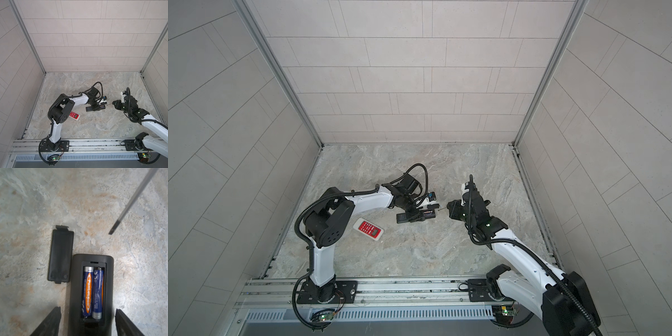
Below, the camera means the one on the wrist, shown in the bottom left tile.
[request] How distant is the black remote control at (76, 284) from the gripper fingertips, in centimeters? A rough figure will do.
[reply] 3 cm
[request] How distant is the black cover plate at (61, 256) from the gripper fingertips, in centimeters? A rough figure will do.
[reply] 6 cm
